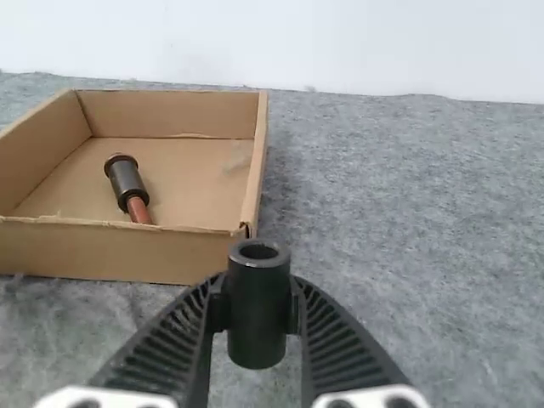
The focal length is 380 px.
(1) What distance separates the point at [250, 53] from the black sleeve located at [256, 319]?
Solution: 13.5 inches.
(2) Kindly provide the distance between the point at [500, 325] and the point at [57, 299].
Solution: 8.1 inches.
(3) Looking at this photo, is the point at [250, 53] farther from the camera than the point at [240, 133]? True or false?
Solution: True.
